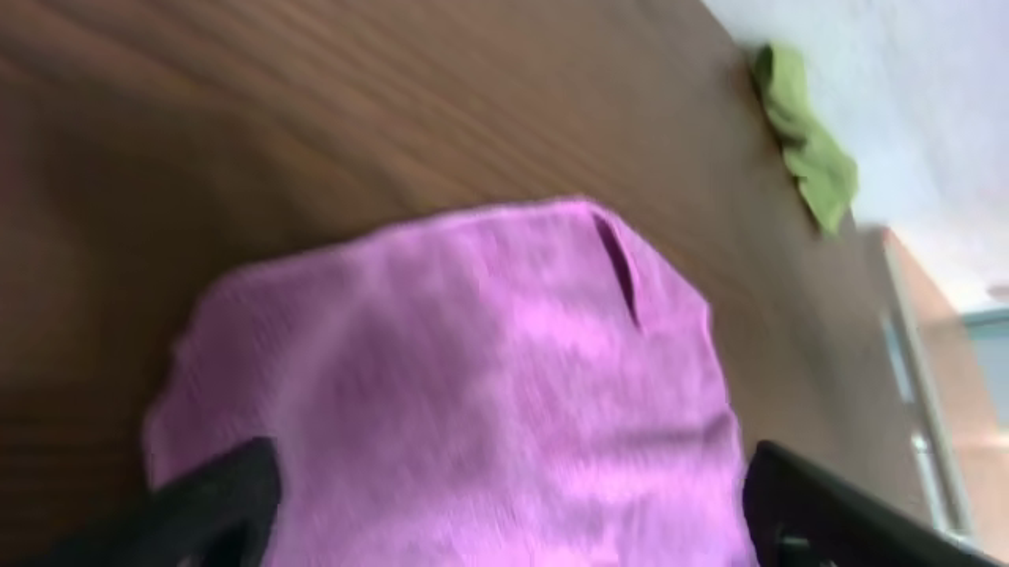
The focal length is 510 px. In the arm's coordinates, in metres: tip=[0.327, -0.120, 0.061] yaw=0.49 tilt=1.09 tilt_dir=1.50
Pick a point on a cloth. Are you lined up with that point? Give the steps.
Cloth: pixel (472, 378)
Where the gripper would land, going straight down: (318, 472)
Error right in the image ~ 0.055 m
Error up in the image ~ 0.034 m
Image right, in the arm's axes = (cos(yaw), sin(yaw)) = (cos(0.49), sin(0.49)) = (0.882, 0.471)
Image up, in the arm's axes = (-sin(yaw), cos(yaw)) = (-0.471, 0.882)
Move = error right * image right + error up * image up = 0.055 * (0.882, 0.471) + 0.034 * (-0.471, 0.882) = (0.032, 0.056) m
Target = tip + move = (0.327, -0.120) + (0.032, 0.056) = (0.359, -0.064) m
Distance to move = sqrt(0.032**2 + 0.056**2) = 0.064 m
Lined up (within 0.02 m)? 0.064 >= 0.02, so no
